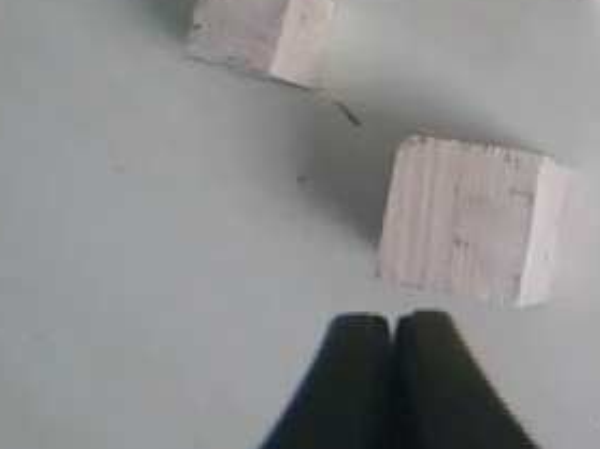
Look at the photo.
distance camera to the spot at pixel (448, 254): 34.7 centimetres.
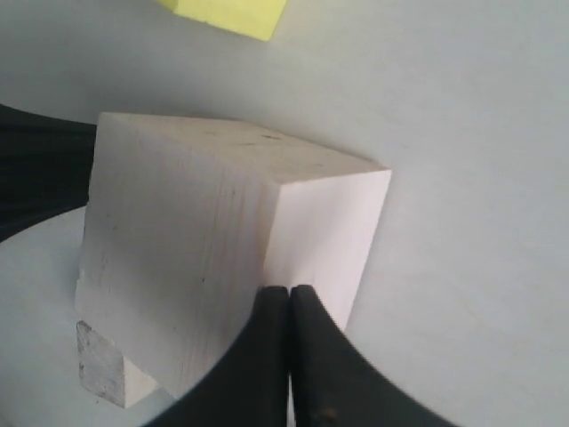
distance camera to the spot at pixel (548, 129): 15.0 centimetres.
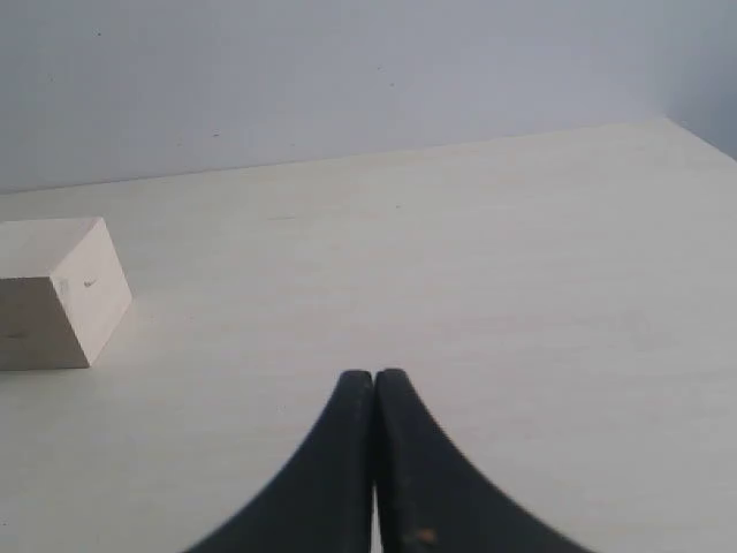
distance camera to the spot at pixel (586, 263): 47.1 centimetres.
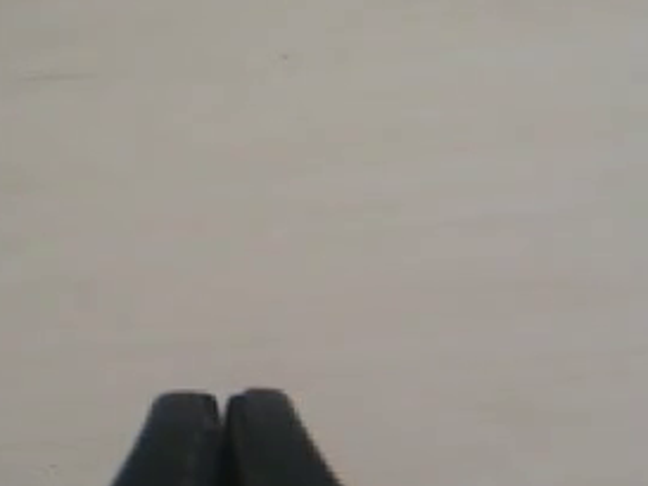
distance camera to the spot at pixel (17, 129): 53.0 centimetres.
